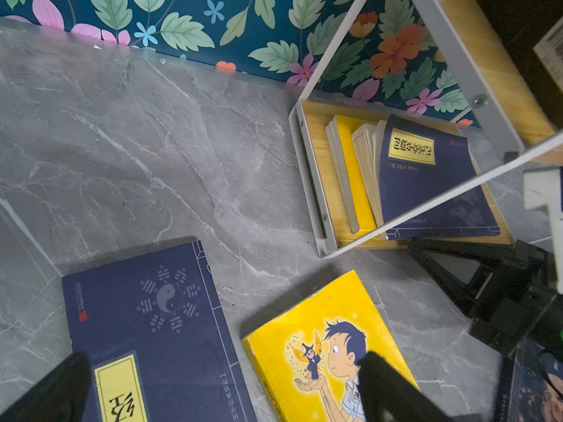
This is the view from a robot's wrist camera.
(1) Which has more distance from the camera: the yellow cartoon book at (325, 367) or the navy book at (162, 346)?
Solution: yellow cartoon book
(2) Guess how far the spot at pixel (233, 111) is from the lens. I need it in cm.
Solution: 38.3
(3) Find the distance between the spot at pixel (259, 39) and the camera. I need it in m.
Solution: 0.409
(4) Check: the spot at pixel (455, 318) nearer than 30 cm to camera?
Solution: No.
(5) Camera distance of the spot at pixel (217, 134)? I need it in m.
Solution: 0.355
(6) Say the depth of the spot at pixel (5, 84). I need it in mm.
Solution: 255
